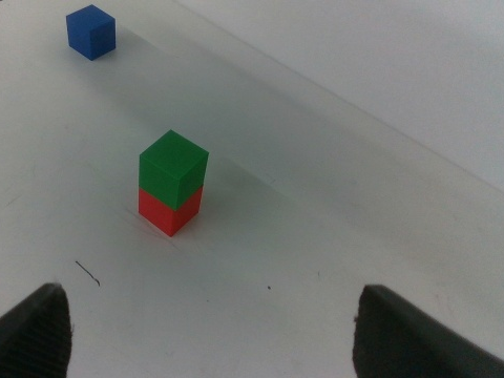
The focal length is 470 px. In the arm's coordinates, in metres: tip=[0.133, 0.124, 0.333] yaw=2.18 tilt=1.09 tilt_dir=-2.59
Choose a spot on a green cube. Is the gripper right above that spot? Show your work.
Green cube: pixel (172, 162)
Going straight down, the gripper lands: below the picture
Offset right in the picture ~ -0.001 m
Offset up in the picture ~ 0.274 m
Picture right, in the arm's axes = (cos(yaw), sin(yaw)) = (cos(2.18), sin(2.18)) = (-0.572, 0.820)
Picture up, in the arm's axes = (-sin(yaw), cos(yaw)) = (-0.820, -0.572)
Move = offset right * picture right + offset up * picture up = -0.001 * (-0.572, 0.820) + 0.274 * (-0.820, -0.572) = (-0.224, -0.158) m
Target = tip + move = (0.133, 0.124) + (-0.224, -0.158) = (-0.091, -0.034) m
Distance to move = sqrt((-0.224)**2 + (-0.158)**2) = 0.274 m
Lined up (within 0.02 m)? 0.274 >= 0.02, so no
